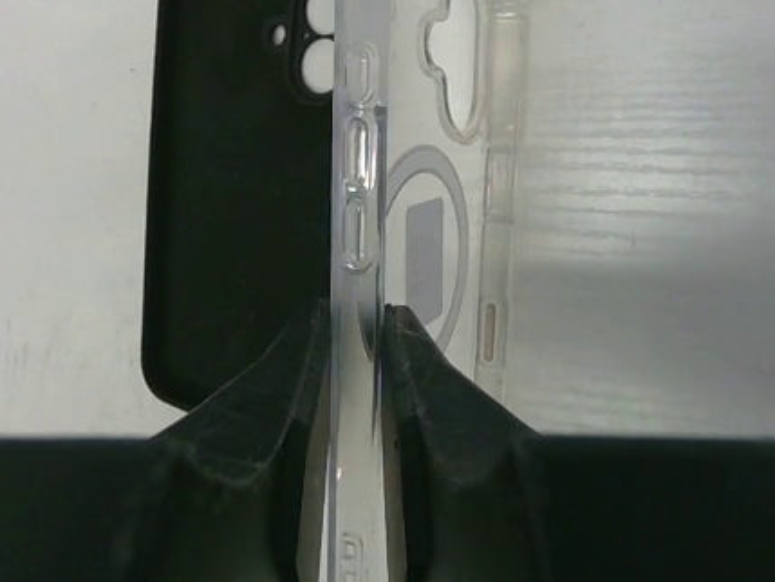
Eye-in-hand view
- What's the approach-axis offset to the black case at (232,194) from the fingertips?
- Approximately 2.9 in.
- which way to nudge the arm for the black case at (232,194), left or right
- The black case at (232,194)? left.
